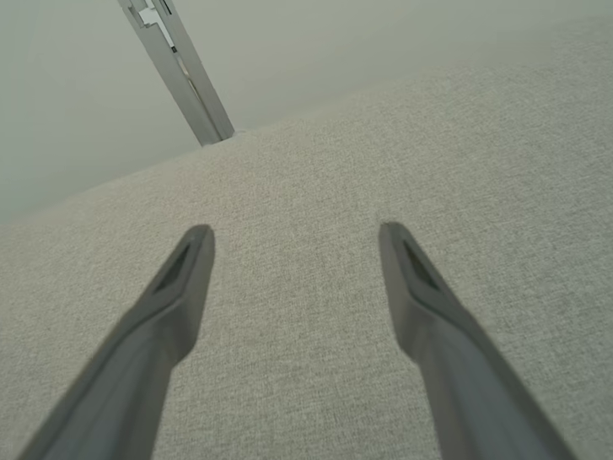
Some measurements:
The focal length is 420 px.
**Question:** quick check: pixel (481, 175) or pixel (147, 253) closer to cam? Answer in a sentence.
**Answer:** Pixel (481, 175) is closer to the camera.

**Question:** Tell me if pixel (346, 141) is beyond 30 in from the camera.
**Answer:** no

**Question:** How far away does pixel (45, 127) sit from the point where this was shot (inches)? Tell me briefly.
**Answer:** Around 28.4 in.

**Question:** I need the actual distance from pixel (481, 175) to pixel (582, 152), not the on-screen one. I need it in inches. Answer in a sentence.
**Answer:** I get 2.3 in.

